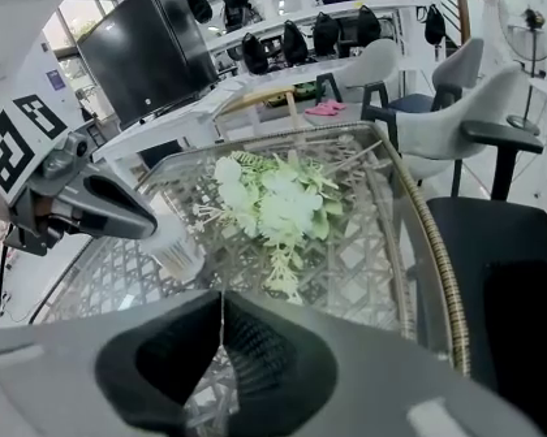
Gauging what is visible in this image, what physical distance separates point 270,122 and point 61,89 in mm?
4112

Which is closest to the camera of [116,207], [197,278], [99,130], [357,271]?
[116,207]

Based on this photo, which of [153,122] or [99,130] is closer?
[153,122]

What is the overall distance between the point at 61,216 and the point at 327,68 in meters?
1.558

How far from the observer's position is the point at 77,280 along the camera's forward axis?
264mm

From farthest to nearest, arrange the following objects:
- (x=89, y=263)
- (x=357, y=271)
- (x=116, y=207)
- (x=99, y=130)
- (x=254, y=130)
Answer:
1. (x=99, y=130)
2. (x=254, y=130)
3. (x=89, y=263)
4. (x=357, y=271)
5. (x=116, y=207)

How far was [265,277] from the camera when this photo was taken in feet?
0.785

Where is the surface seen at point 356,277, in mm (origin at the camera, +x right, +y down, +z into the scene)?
(93, 66, 218)

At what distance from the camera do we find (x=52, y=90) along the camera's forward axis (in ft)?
5.237

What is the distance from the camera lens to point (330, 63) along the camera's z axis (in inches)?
47.84

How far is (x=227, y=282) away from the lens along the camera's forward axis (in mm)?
242

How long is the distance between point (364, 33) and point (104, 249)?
157.5cm

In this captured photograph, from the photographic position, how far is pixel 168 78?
0.540 metres

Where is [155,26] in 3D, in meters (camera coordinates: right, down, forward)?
(-0.362, -0.658, 0.391)

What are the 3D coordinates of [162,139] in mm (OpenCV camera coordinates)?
(-387, -279, 577)

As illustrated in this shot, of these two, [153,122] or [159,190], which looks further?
[153,122]

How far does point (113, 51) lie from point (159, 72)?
22.3cm

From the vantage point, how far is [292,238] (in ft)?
0.744

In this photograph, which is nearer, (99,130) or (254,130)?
(254,130)

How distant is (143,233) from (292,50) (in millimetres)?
1312

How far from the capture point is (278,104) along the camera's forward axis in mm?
1861

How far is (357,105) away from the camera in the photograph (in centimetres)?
106.7

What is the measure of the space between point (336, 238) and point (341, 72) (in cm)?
128.8
